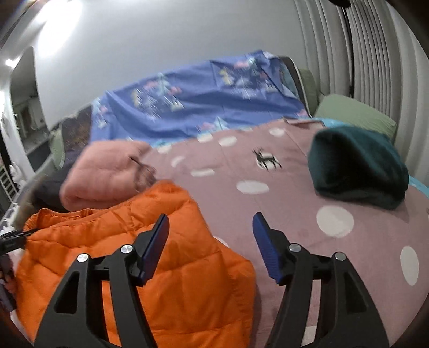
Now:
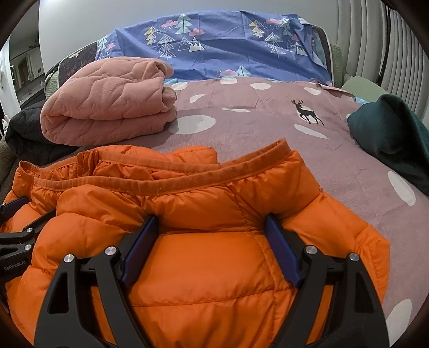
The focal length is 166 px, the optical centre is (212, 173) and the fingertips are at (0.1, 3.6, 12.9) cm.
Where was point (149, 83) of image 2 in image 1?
[126, 174]
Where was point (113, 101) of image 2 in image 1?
[106, 189]
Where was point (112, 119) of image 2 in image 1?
[107, 199]
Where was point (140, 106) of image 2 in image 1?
[122, 192]
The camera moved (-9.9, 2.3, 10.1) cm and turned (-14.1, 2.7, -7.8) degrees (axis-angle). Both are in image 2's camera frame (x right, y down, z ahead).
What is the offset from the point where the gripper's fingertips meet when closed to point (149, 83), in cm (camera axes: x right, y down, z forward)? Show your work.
Same point in image 1: (126, 174)
Lens distortion: too large to triangulate
Depth ≈ 17.6 cm
Right of the camera ≈ -8.0 cm
Down from the camera ≈ -11.5 cm
Offset = (right, down, depth) − fingertips = (-8.0, -11.5, 17.6) − (0.1, 3.6, 12.9) = (-8.1, -15.1, 4.7) cm
Between the fingers? no
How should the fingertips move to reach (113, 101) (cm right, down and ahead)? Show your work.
Same point in image 1: (106, 189)
Lens distortion: too large to triangulate
Depth ≈ 16.0 cm
Right of the camera ≈ -12.0 cm
Down from the camera ≈ -8.8 cm
Offset = (right, down, depth) − fingertips = (-12.0, -8.8, 16.0) − (0.1, 3.6, 12.9) = (-12.1, -12.4, 3.1) cm
Between the fingers? no
